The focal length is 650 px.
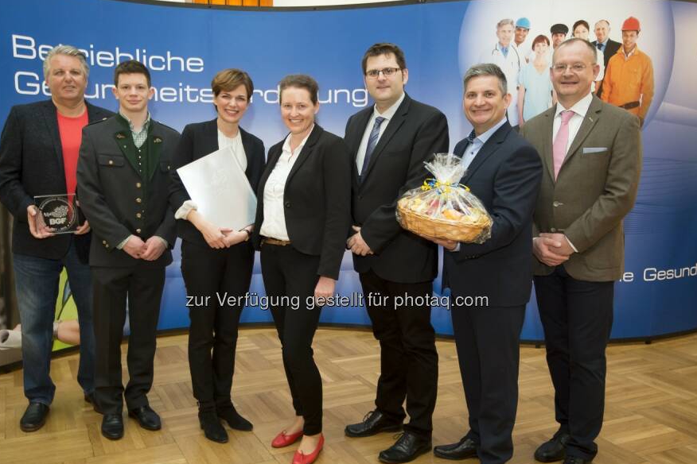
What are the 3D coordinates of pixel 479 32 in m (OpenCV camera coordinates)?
(0.96, -1.47, 4.82)

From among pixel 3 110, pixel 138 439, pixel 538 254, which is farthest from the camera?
pixel 3 110

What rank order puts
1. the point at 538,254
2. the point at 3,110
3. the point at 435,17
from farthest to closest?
the point at 435,17 → the point at 3,110 → the point at 538,254

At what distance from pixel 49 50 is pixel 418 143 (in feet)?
9.66

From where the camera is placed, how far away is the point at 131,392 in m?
3.45

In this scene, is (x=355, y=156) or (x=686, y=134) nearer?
(x=355, y=156)

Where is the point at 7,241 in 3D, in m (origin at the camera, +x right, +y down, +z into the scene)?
(-2.20, 0.06, 4.19)

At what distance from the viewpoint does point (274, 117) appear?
5305mm

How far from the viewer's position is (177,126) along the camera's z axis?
5.05m

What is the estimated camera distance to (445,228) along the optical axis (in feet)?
7.45

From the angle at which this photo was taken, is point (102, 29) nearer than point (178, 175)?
No

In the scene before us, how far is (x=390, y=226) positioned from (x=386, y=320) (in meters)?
0.56

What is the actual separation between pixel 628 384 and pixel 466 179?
2.37 metres

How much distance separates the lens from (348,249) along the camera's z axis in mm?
2916

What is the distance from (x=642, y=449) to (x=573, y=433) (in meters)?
0.64

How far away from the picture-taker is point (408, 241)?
2.87 m

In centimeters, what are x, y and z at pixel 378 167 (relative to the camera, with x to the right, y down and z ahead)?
(13, -28, 286)

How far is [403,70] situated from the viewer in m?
2.89

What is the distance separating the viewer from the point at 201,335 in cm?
317

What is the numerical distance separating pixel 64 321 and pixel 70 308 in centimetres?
10

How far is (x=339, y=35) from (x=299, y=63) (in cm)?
39

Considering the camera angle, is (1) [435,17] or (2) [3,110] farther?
(1) [435,17]

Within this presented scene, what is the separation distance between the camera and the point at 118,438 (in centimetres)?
327
